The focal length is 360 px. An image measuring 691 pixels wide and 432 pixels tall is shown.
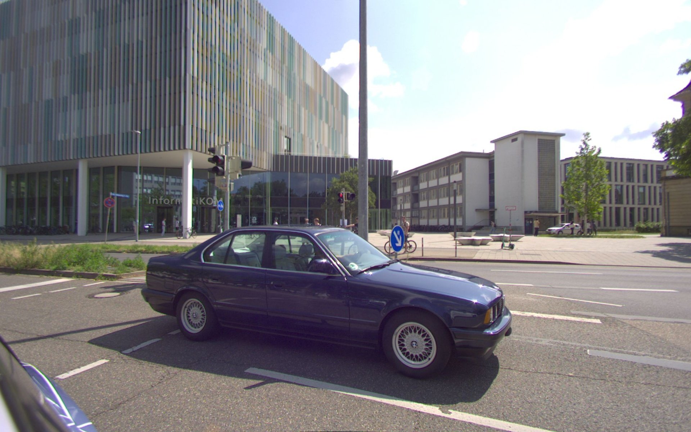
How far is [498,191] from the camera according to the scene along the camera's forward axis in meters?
50.0

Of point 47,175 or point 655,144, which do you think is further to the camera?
point 47,175

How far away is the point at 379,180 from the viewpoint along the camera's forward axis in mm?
49941

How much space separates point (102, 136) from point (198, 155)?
1126 centimetres

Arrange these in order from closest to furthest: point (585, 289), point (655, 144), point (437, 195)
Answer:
point (585, 289), point (655, 144), point (437, 195)

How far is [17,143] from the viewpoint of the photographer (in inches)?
1651

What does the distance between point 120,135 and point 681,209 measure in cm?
5686

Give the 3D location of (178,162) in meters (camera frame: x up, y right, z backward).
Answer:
(5.52, -17.54, -38.94)

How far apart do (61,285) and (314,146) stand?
52.3 meters

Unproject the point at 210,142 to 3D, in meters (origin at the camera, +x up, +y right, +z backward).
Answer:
(7.04, -12.95, -35.97)

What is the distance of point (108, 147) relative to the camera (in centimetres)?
3674

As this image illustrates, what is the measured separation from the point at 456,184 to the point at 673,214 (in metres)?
24.1

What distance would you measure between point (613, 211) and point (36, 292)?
77167mm

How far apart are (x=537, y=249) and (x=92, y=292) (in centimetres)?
2077

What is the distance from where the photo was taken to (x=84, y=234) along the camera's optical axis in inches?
1525

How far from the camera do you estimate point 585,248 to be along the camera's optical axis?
20131 mm

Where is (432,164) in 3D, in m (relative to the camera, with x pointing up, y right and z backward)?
(8.07, 15.27, -59.34)

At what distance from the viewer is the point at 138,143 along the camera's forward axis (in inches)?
1383

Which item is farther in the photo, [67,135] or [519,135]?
[519,135]

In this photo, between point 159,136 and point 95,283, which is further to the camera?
point 159,136

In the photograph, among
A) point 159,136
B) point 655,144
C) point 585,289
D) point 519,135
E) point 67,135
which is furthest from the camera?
point 519,135

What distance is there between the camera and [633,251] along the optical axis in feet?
61.3

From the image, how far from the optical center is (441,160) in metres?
56.0
